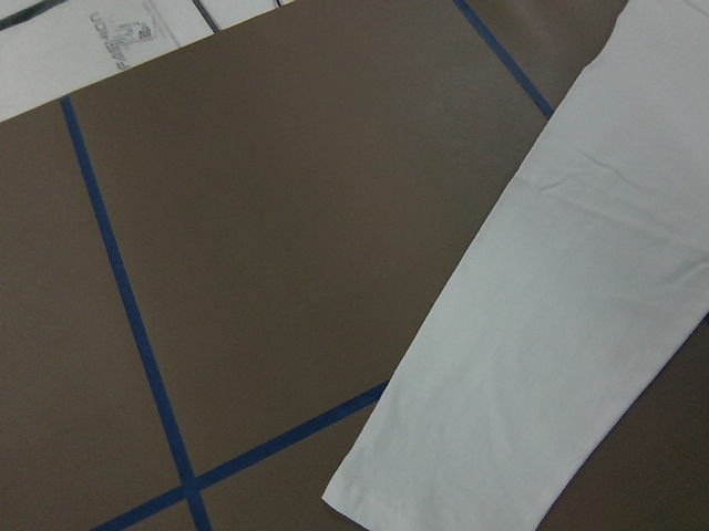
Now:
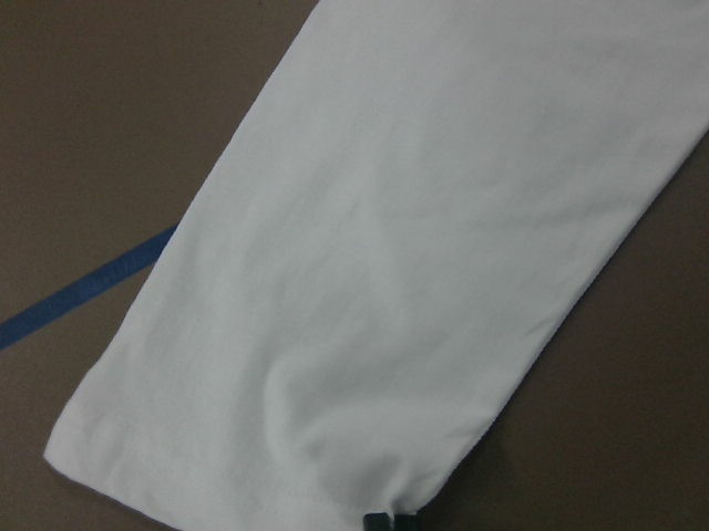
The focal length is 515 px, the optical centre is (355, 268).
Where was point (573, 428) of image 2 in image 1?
[587, 515]
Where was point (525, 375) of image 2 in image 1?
[565, 486]
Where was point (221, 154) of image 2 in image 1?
[410, 344]
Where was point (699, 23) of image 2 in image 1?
[674, 297]
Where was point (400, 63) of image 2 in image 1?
[508, 302]
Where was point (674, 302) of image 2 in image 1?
[643, 456]
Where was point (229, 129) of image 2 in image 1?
[415, 330]
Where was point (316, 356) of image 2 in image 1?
[460, 463]
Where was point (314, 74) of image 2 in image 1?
[461, 302]
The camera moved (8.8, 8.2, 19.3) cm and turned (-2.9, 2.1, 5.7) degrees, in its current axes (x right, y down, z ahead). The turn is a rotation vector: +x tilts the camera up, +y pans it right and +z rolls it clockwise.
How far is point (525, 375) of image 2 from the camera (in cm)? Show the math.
Match in image 1: (565, 486)
Lens distortion: small
Corrected for the turn = (565, 486) rotated by (2.9, -2.1, -5.7) degrees = (558, 433)
Disparity in y = 433 - 375 = 58 px
Pixels from centre = 433 - 268 = 165 px
Depth = (focal length * move down - pixels from centre * move ahead) / disparity = (515 * 8.2 - 165 * 19.3) / 58 = (4223 - 3184.5) / 58 = 1038.5 / 58 = 17.9 cm
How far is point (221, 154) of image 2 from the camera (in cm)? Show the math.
Match in image 1: (410, 344)
Lens distortion: small
Corrected for the turn = (410, 344) rotated by (2.9, -2.1, -5.7) degrees = (397, 313)
Disparity in x = 397 - 221 = 176 px
Pixels from centre = 397 - 355 = 42 px
Depth = (focal length * move right - pixels from centre * move ahead) / disparity = (515 * 8.8 - 42 * 19.3) / 176 = (4532 - 810.6) / 176 = 3721.4 / 176 = 21.1 cm
